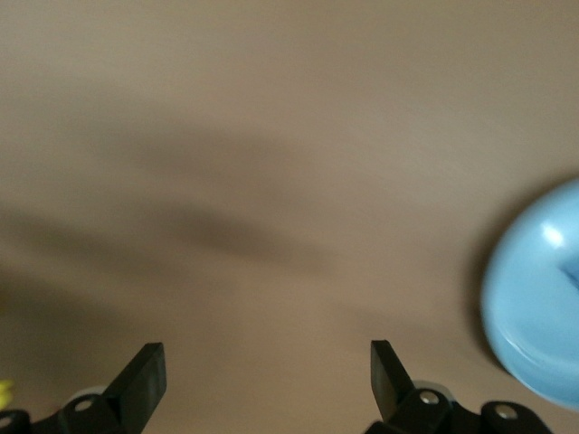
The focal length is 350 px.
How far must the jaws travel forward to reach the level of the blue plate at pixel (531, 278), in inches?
Looks like 5.0 in.
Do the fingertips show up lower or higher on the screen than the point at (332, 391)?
The fingertips are higher in the picture.
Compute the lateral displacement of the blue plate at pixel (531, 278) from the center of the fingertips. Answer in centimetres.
Close to 21.5 cm right.
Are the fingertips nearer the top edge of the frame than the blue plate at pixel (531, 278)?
No.
